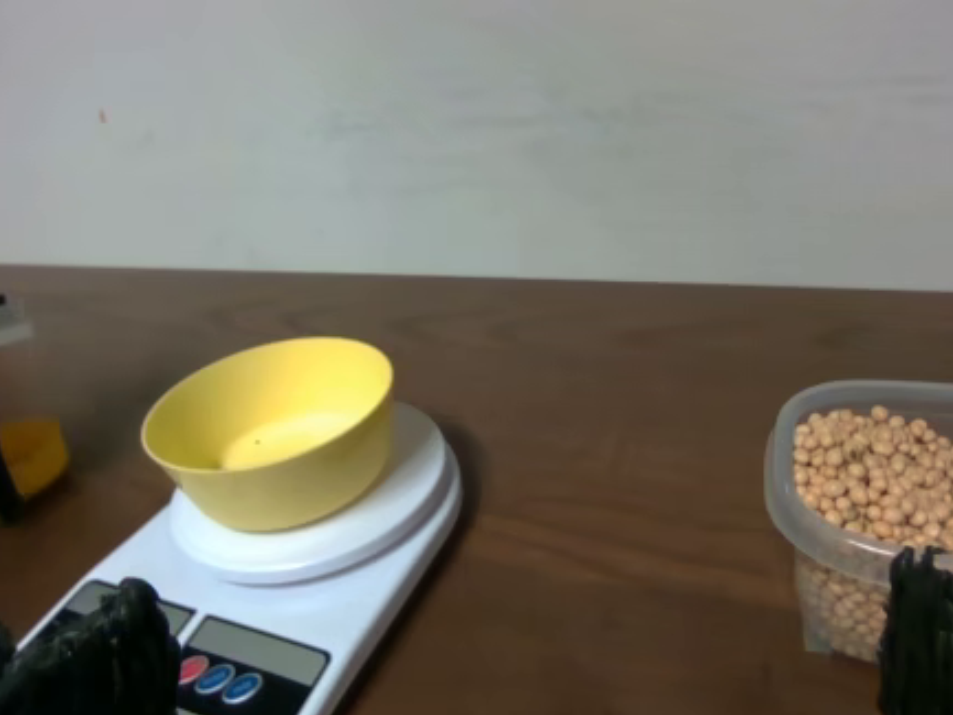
> Which side of the blue button at (216, 678) are the gripper jaws on in the image, right or left?
1) right
2) left
1
> In this image, should the gripper shift left or right to narrow the gap between itself and the scale at (280, 601)?
1) right
2) left
2
> Left or right: in which direction does the bowl at (265, 436) need to move to be horizontally centred, with the camera kept still?
1) right
2) left
1
> vertically in the picture, does the bowl at (265, 436) go down or up to reach the blue button at (216, 678)?
1) up
2) down
2
> Picture-wise, does getting the scale at (280, 601) to the bowl at (265, 436) require moving it down or up?
1) down
2) up
2
